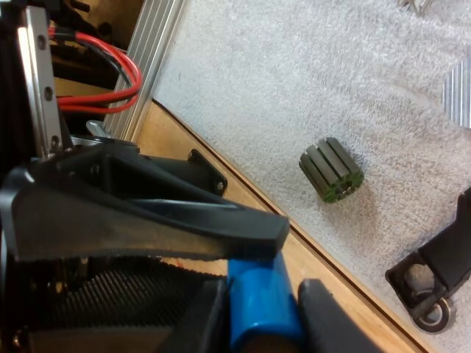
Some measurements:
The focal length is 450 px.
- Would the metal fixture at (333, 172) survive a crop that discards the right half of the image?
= no
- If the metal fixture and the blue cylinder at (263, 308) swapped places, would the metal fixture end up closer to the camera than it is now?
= yes
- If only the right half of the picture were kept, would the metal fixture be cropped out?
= no
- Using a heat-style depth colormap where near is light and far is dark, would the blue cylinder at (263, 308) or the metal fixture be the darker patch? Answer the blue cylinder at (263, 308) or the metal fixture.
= the metal fixture
